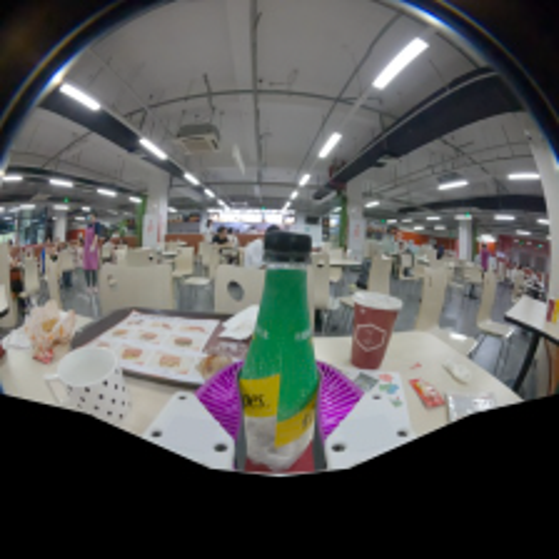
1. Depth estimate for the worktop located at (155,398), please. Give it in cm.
22.9 cm
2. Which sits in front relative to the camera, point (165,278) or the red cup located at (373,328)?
The red cup located at (373,328)
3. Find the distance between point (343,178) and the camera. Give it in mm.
5657 mm
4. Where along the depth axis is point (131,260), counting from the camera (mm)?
1667 mm
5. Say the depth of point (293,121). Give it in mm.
3548 mm
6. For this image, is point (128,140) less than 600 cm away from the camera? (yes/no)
Yes
